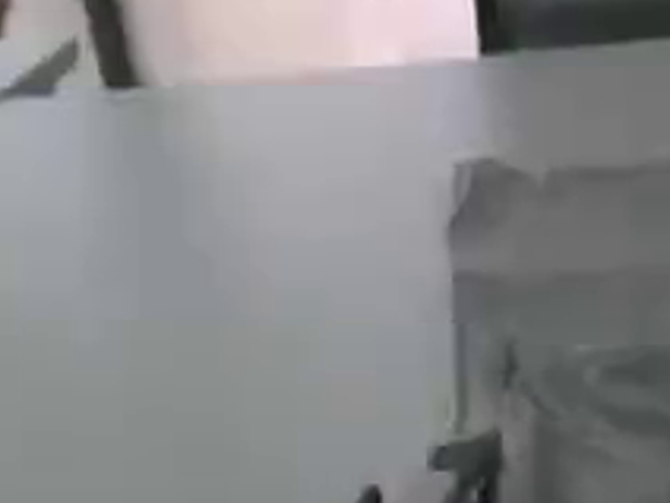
Question: Report the depth value at the spot at pixel 244,340. In inches, please. Number only.
Answer: 16.5

Question: Find the depth of the spot at pixel 207,232. In inches, please. Number only.
Answer: 20.5

Question: Can you see whether the spot at pixel 71,283 or the spot at pixel 412,403 is farther from the camera?
Answer: spot at pixel 71,283

Question: The spot at pixel 646,378 — depth? In inches, please. Number only.
Answer: 13.3

Question: Please report the distance between the lens and the spot at pixel 598,501. In inches, please. Number only.
Answer: 11.5

Question: Need depth of the spot at pixel 314,181 from the camera. In inches, please. Number only.
Answer: 22.1

